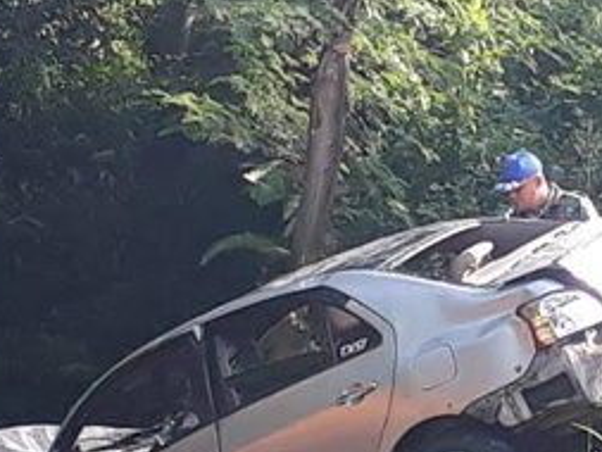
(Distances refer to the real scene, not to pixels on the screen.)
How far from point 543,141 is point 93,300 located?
11.8ft

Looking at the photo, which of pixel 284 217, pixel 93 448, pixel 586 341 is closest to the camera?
pixel 586 341

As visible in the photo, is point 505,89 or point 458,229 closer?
point 458,229

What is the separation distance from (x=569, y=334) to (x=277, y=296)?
4.73 feet

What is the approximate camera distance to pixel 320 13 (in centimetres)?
1108

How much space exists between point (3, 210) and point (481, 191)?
3809 millimetres

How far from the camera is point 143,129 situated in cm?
1414

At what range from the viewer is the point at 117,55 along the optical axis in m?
14.2

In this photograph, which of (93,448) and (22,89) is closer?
(93,448)

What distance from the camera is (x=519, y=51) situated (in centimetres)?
1366

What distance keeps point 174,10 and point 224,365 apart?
5796 millimetres

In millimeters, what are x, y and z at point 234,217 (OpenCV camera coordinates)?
(-492, -62, 13777)

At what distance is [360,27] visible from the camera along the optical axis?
11264mm

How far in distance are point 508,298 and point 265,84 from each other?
4.77 m

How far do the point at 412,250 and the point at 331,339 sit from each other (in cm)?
64

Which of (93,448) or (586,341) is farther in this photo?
(93,448)

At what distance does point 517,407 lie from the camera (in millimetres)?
7831

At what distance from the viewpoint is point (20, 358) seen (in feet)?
45.0

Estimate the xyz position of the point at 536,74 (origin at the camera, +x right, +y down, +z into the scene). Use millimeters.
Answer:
(1800, -1157, 13983)

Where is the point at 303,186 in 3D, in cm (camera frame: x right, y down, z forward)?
(2, -25, 1186)

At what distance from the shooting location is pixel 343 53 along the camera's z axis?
11.5 m

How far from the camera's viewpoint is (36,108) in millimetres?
14164

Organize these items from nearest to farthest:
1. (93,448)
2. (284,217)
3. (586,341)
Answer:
(586,341)
(93,448)
(284,217)
